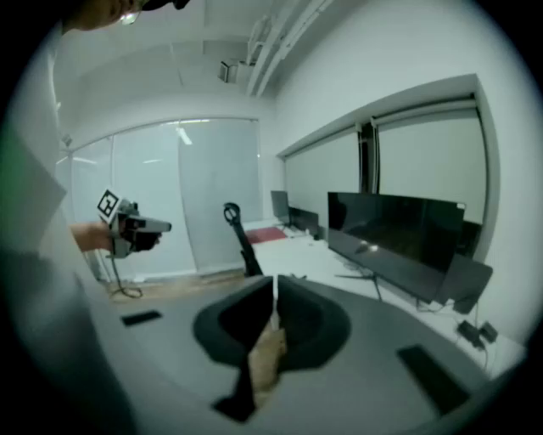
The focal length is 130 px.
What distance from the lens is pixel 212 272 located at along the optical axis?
1.877 m

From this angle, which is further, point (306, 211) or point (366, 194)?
point (306, 211)

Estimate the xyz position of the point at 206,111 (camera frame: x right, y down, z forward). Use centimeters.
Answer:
(-103.8, -157.8, 149.5)

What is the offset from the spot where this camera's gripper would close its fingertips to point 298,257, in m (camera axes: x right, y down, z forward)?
(0.176, 0.254, 0.779)

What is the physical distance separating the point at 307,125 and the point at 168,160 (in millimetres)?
1911

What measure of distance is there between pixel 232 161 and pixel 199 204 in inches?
31.27

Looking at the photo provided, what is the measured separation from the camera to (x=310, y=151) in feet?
4.509

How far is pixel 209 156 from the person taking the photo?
1.661 m

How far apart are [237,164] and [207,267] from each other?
5.658 feet

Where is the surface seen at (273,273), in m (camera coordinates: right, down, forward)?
(-0.007, 0.351, 0.735)

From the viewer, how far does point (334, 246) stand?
721mm

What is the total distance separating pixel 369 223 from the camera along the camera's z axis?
479 millimetres

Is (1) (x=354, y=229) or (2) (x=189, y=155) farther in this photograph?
(2) (x=189, y=155)

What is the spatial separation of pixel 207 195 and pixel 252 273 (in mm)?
1309

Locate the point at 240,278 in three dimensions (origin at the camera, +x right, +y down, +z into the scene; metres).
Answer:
(-0.523, 0.964, 1.805)

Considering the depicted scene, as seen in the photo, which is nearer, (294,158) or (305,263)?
(305,263)

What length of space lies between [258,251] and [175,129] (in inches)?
82.60

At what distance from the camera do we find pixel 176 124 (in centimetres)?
139.0

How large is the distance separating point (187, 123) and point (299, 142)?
1675 millimetres

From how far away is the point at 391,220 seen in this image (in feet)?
1.251

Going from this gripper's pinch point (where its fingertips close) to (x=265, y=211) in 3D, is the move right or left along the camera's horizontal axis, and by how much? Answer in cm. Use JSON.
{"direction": "left", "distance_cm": 14.9}

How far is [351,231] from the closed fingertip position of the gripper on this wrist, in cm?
61.8

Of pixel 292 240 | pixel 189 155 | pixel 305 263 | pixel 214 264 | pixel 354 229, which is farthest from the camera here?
pixel 214 264

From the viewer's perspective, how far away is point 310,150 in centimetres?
137.3

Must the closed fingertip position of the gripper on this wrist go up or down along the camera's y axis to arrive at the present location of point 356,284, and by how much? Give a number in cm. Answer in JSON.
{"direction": "down", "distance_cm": 30.6}

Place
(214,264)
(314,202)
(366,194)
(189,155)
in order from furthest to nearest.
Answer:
1. (214,264)
2. (189,155)
3. (314,202)
4. (366,194)

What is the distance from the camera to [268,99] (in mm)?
1753
